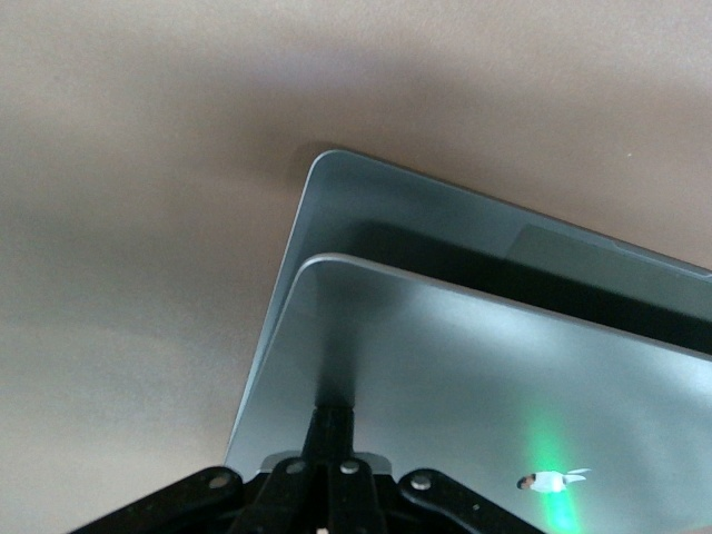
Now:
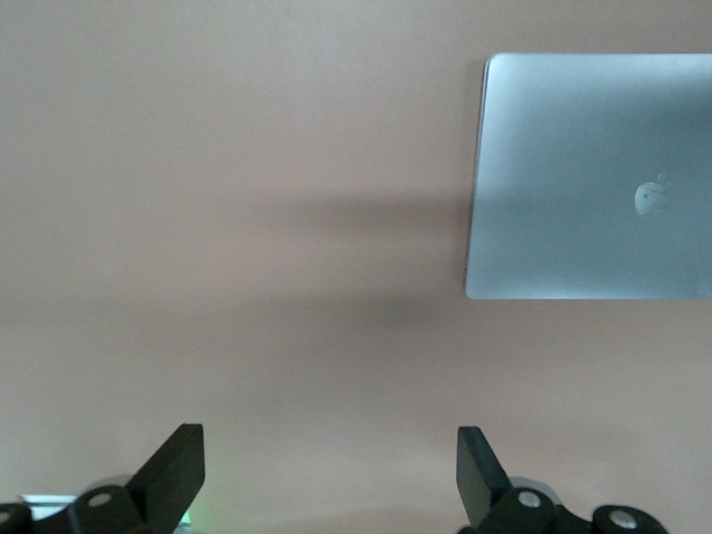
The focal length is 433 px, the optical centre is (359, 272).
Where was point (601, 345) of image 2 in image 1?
out of view
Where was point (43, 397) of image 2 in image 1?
out of view
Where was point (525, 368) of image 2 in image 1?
out of view
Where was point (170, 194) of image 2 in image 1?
out of view
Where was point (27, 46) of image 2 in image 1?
out of view
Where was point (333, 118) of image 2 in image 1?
out of view
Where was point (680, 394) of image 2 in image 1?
out of view
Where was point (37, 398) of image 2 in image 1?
out of view
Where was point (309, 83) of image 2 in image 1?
out of view
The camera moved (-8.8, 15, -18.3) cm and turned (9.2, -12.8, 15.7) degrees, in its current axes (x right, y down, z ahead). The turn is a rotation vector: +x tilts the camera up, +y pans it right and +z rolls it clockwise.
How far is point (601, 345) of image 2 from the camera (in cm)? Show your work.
Same point in image 1: out of view, so can't triangulate
Depth by eye ≈ 43.8 cm
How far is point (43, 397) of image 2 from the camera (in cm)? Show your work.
Same point in image 1: out of view, so can't triangulate
Depth by eye ≈ 45.9 cm
